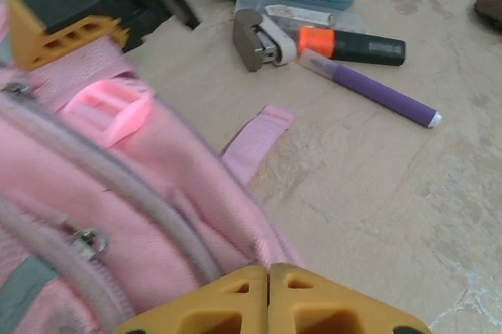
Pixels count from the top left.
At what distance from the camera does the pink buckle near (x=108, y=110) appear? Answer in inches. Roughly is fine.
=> Approximately 7 inches
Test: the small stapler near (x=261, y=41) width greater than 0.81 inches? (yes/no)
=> Yes
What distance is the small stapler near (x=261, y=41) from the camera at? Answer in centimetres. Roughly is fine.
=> Approximately 35 centimetres
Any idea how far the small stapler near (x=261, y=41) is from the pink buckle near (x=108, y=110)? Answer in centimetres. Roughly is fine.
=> Approximately 21 centimetres
